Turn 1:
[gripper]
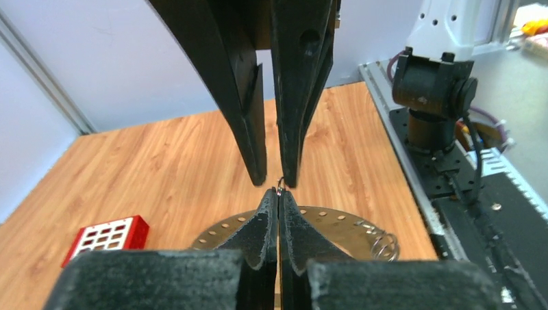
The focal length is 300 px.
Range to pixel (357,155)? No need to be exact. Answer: The depth of pixel (357,155) is 465 mm.
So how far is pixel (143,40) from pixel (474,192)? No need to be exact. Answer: The distance of pixel (143,40) from pixel (474,192) is about 689 mm.
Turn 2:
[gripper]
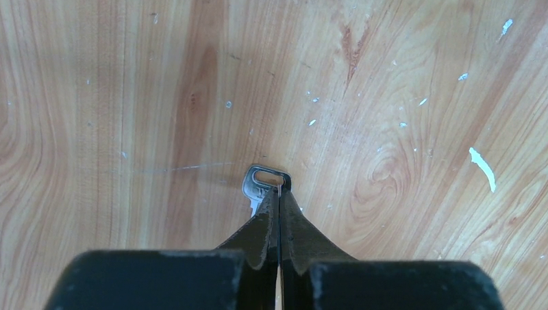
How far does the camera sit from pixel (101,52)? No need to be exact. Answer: Pixel (101,52) lies at roughly 127 mm from the camera.
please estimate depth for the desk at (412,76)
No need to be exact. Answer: The z-distance from the camera to the desk at (412,76) is 136 mm.
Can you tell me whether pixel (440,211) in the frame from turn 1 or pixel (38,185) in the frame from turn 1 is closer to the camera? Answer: Of pixel (440,211) in the frame from turn 1 and pixel (38,185) in the frame from turn 1, the camera is closer to pixel (440,211) in the frame from turn 1.
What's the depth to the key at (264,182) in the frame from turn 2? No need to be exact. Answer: Relative to the camera, the key at (264,182) in the frame from turn 2 sits at a depth of 154 mm.
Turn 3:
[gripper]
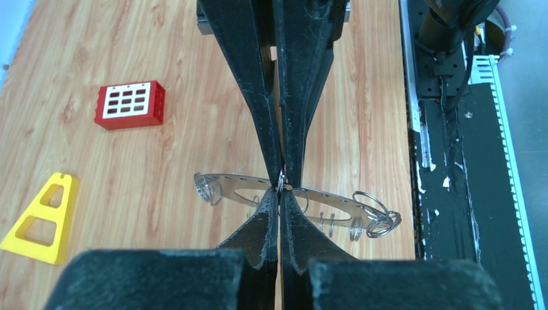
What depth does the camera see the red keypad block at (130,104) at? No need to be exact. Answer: The depth of the red keypad block at (130,104) is 463 mm.
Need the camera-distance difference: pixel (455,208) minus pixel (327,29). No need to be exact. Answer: Pixel (455,208) is farther from the camera than pixel (327,29) by 275 mm.
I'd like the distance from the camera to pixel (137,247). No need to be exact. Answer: Along the camera's viewing axis, pixel (137,247) is 422 mm out.
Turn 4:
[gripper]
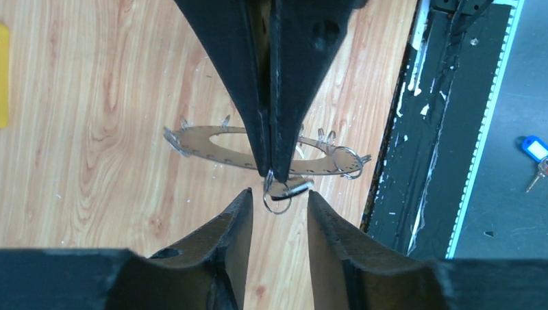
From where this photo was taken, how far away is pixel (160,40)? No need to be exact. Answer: Pixel (160,40) sits 383 mm from the camera.
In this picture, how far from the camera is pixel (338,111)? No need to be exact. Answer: The camera sees pixel (338,111) at a depth of 391 mm.
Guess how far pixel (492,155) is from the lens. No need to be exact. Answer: The camera sees pixel (492,155) at a depth of 393 mm.
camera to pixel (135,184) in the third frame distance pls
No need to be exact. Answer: The camera sees pixel (135,184) in the third frame at a depth of 454 mm.
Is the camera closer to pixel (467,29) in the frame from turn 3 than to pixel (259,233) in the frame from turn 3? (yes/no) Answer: no
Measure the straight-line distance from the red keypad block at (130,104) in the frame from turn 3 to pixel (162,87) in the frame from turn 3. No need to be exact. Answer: In the real scene, the red keypad block at (130,104) in the frame from turn 3 and pixel (162,87) in the frame from turn 3 are separated by 58 mm, point to point.
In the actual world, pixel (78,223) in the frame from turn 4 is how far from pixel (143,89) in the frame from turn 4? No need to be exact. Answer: The distance from pixel (78,223) in the frame from turn 4 to pixel (143,89) in the frame from turn 4 is 204 mm.
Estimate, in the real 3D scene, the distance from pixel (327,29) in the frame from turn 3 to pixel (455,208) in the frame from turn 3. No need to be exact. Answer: Pixel (455,208) in the frame from turn 3 lies at a distance from pixel (327,29) in the frame from turn 3 of about 370 mm.
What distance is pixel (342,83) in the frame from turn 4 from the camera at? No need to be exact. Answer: The depth at pixel (342,83) in the frame from turn 4 is 388 mm.
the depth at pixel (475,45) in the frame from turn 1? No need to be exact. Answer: The estimated depth of pixel (475,45) in the frame from turn 1 from the camera is 633 mm.
